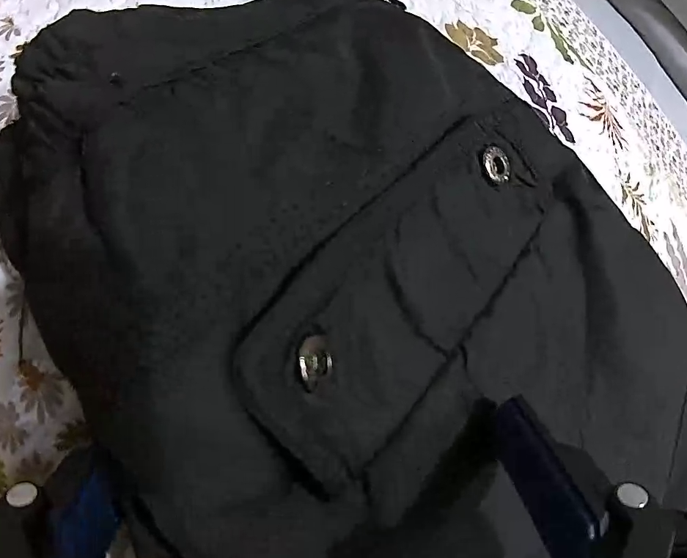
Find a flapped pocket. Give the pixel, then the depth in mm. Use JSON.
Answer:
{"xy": [386, 316], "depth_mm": 110}

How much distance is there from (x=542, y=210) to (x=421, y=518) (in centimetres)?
10.6

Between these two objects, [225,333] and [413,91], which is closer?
[225,333]

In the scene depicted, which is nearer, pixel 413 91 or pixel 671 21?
pixel 413 91

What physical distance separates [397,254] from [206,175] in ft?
0.169

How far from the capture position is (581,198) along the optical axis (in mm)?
149

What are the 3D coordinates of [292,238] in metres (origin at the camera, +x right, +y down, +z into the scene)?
(-0.011, -0.009, 0.101)

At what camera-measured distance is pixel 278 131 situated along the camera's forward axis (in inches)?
4.14

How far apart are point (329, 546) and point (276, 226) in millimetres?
76

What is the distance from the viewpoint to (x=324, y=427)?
0.313 ft

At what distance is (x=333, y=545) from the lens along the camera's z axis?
0.093 metres

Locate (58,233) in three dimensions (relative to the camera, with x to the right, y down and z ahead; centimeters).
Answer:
(-6.0, -1.0, 8.0)

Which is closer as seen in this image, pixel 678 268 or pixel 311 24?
pixel 311 24

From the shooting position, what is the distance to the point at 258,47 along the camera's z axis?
11.0 centimetres

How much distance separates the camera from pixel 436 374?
4.52 inches

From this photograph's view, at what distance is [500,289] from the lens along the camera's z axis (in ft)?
0.426

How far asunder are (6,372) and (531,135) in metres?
0.187

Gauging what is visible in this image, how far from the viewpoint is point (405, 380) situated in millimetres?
109
